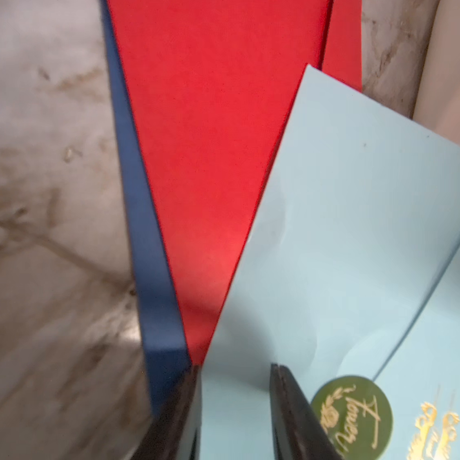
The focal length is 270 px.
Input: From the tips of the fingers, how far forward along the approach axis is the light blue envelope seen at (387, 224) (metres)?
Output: 0.025 m
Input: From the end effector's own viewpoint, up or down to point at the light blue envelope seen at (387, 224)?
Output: up
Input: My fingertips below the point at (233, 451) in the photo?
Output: no
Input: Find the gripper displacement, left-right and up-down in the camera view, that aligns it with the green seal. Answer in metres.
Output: right 0.039 m and down 0.005 m
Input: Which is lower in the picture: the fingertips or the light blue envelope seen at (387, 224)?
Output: the fingertips
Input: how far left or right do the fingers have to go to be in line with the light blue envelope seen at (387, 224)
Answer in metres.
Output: right 0.054 m
